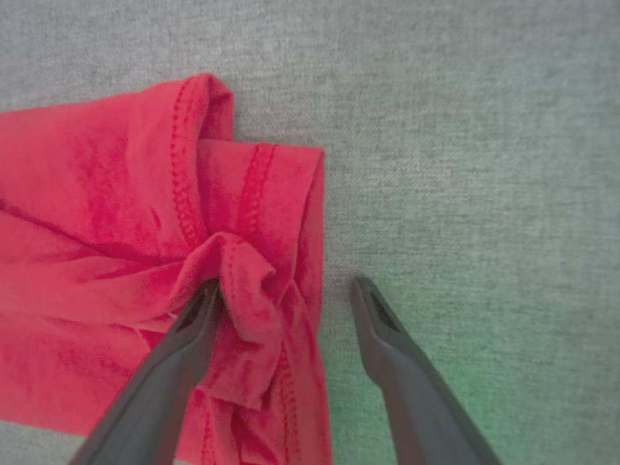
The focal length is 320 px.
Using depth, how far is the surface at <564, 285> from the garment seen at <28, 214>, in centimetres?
16.4 centimetres.
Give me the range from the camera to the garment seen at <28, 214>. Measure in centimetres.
10.0 centimetres.
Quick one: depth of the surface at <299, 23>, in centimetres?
9.6 centimetres.
